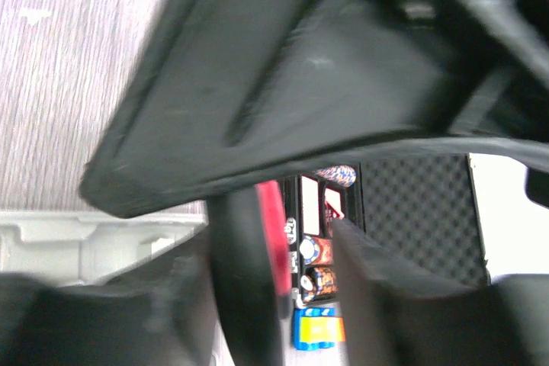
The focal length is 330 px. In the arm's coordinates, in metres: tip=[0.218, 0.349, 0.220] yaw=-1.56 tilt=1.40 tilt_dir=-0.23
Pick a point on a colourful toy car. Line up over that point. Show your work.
Colourful toy car: at (316, 333)
Where the gripper would land: (81, 260)
Error right in the image ≈ 0.313 m
Error up in the image ≈ -0.059 m
Image right, in the arm's axes = (cos(yaw), sin(yaw)) = (cos(-1.56), sin(-1.56)) = (0.011, -1.000)
Image up, in the arm's axes = (-sin(yaw), cos(yaw)) = (1.000, 0.011)
Move = error right * image right + error up * image up = 0.313 * (0.011, -1.000) + (-0.059) * (1.000, 0.011) = (-0.056, -0.314) m
Target = tip + move = (0.218, 0.349) + (-0.056, -0.314) = (0.162, 0.035) m
Length of the move = sqrt((-0.056)^2 + (-0.314)^2) = 0.319 m
Already lined up (within 0.02 m)? 0.319 >= 0.02, so no
